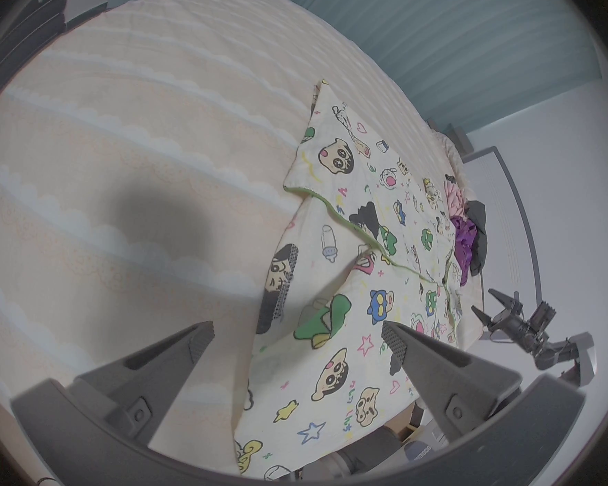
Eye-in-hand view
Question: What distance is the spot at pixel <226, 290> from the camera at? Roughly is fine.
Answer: Around 0.11 metres.

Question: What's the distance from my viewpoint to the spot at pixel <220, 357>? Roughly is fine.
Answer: Depth: 0.10 metres.

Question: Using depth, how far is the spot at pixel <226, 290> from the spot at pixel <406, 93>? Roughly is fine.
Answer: Somewhere around 1.75 metres.

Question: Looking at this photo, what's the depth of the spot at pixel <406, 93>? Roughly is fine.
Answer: The spot at pixel <406, 93> sits about 1.03 metres away.

